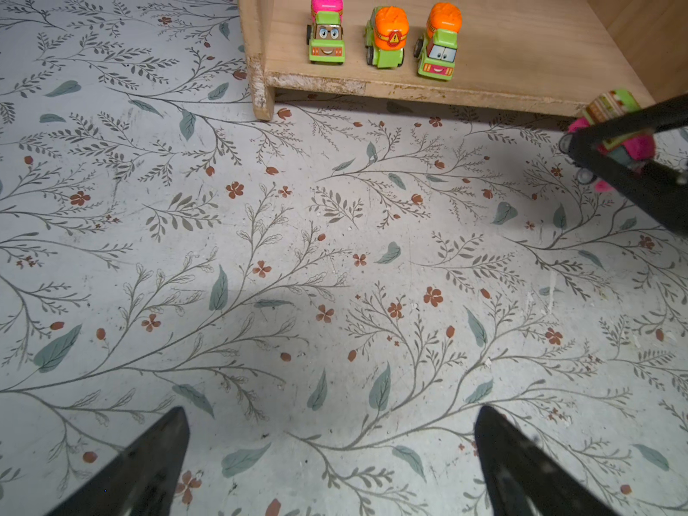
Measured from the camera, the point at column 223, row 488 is 18 cm away.
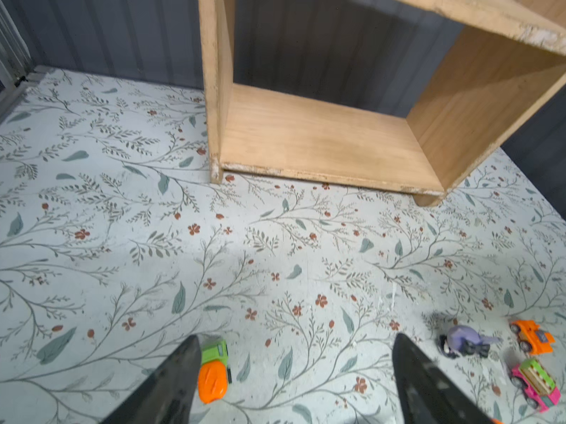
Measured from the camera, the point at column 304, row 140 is 39 cm away.
